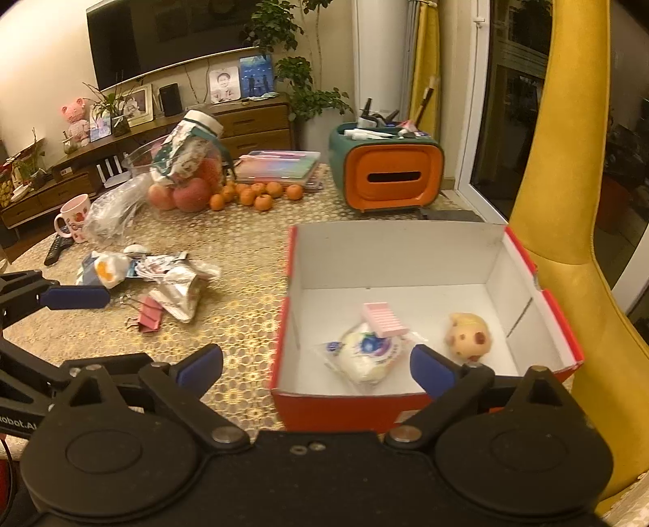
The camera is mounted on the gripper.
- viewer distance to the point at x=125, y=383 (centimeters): 8
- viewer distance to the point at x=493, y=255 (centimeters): 37
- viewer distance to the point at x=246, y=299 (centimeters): 42
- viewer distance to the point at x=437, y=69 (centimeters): 118
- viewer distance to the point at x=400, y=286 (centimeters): 41
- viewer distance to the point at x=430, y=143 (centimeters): 45
